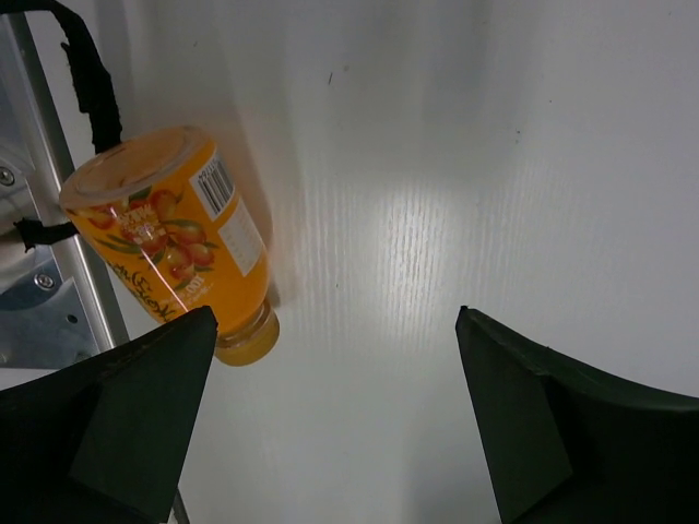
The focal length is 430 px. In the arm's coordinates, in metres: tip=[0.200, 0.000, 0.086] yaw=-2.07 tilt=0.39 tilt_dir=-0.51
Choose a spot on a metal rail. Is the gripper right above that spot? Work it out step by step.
Metal rail: at (44, 218)
Spot straight below the gripper: (339, 221)
Offset right in the image ≈ -0.151 m
Offset up in the image ≈ 0.006 m
Image right, in the arm's axes = (cos(yaw), sin(yaw)) = (cos(-2.07), sin(-2.07)) = (-0.479, -0.878)
Image up, in the arm's axes = (-sin(yaw), cos(yaw)) = (0.878, -0.479)
Move = offset right × image right + offset up × image up = -0.151 × (-0.479, -0.878) + 0.006 × (0.878, -0.479) = (0.078, 0.130) m
Goal = tip + move = (0.200, 0.000) + (0.078, 0.130) = (0.278, 0.130) m
Length of the move = √(0.078² + 0.130²) = 0.152 m
Lined up (within 0.02 m)? 0.152 ≥ 0.02, so no
